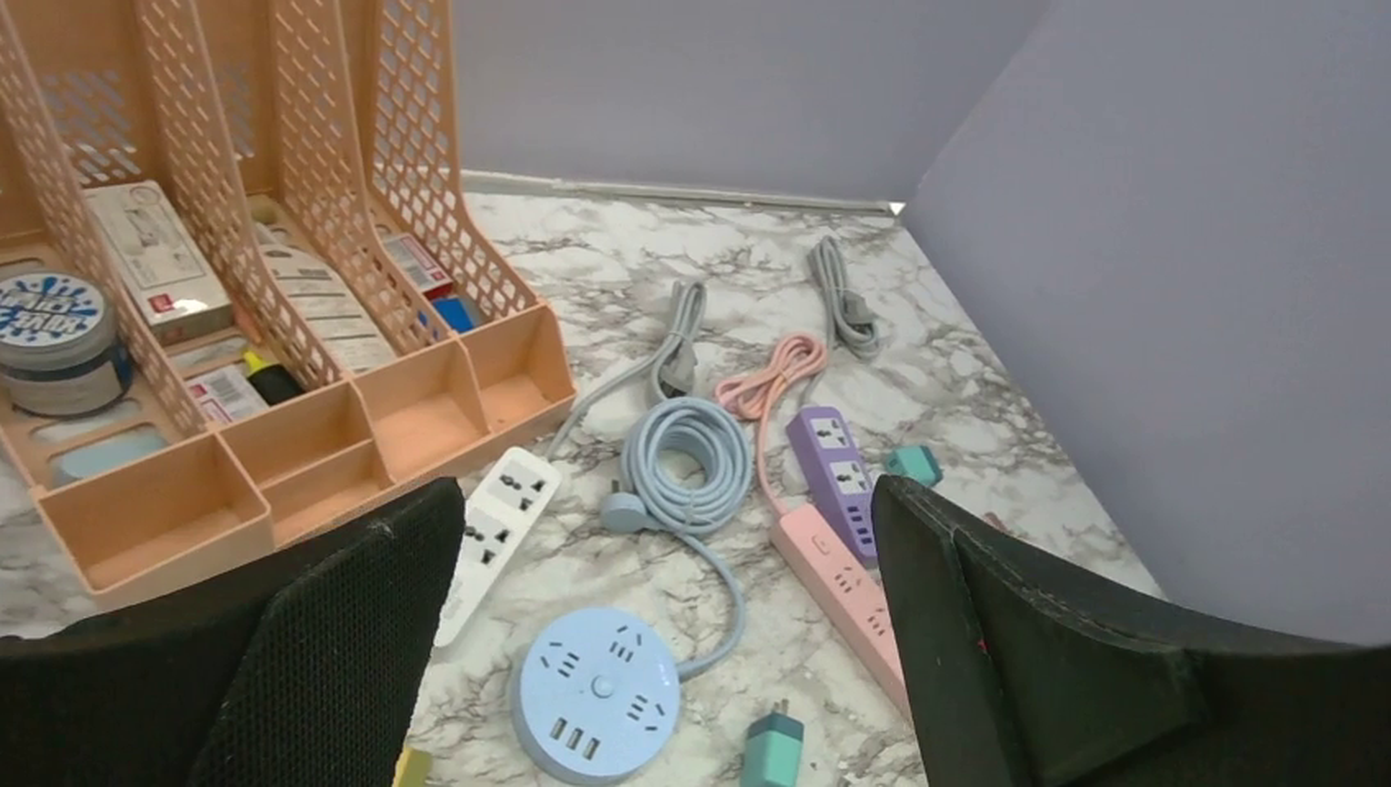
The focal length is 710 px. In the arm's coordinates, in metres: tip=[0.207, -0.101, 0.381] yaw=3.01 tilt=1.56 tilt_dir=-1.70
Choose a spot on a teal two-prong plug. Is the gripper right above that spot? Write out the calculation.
Teal two-prong plug: pixel (775, 733)
Spot straight below the gripper: below the image
Offset right in the image ≈ 0.202 m
Offset up in the image ≈ 0.049 m
Image right, in the arm's axes = (cos(yaw), sin(yaw)) = (cos(3.01), sin(3.01)) = (-0.991, 0.131)
Image up, in the arm's axes = (-sin(yaw), cos(yaw)) = (-0.131, -0.991)
Move = offset right × image right + offset up × image up = 0.202 × (-0.991, 0.131) + 0.049 × (-0.131, -0.991) = (-0.207, -0.022) m
New position = tip + move = (0.207, -0.101) + (-0.207, -0.022) = (0.000, -0.123) m
Distance to move = √((-0.207)² + (-0.022)²) = 0.208 m
Lined up (within 0.02 m)? 0.208 ≥ 0.02, so no
